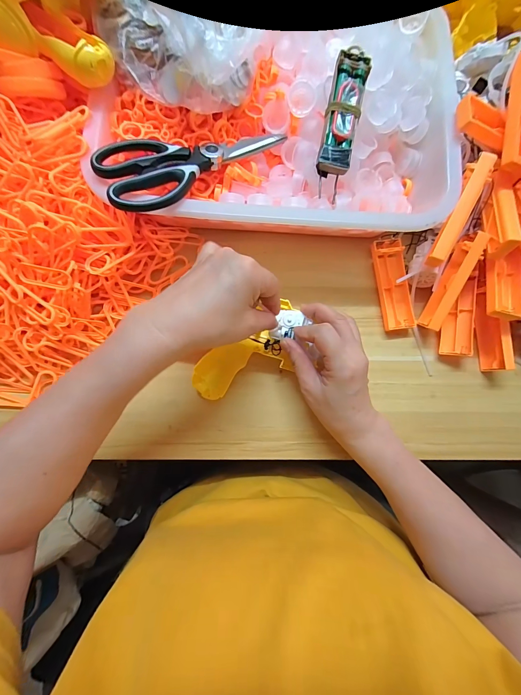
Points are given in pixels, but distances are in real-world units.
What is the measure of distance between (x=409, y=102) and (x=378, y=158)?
6.2cm

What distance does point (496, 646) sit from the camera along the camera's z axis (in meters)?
0.20

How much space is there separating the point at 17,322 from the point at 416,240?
1.528ft

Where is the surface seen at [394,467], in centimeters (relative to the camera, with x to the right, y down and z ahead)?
(13.0, 11.6, 29.3)

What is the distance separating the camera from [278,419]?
1.156 feet

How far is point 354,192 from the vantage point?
0.34m

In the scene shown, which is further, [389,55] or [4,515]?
[389,55]

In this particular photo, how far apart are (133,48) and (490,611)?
1.947ft

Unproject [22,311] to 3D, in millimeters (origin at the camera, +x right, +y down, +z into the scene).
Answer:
(-243, -37, 308)

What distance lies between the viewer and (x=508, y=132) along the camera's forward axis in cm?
29.9

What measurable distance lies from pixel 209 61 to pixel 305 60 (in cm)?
12.8

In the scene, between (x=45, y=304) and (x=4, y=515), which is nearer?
(x=4, y=515)

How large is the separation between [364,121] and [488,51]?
0.15 m

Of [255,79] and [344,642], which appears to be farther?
[255,79]

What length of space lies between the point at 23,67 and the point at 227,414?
0.38 m

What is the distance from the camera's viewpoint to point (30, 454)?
20.1 cm

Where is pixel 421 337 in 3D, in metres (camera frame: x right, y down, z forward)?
(0.194, -0.013, 0.366)

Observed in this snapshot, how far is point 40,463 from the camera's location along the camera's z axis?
0.663 feet

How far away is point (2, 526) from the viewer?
19.9 centimetres

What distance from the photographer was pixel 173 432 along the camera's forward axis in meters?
0.34

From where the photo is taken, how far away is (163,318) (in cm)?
21.2

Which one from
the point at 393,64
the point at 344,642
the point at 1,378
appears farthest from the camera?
the point at 1,378

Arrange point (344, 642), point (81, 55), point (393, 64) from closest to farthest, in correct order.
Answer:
point (344, 642)
point (81, 55)
point (393, 64)
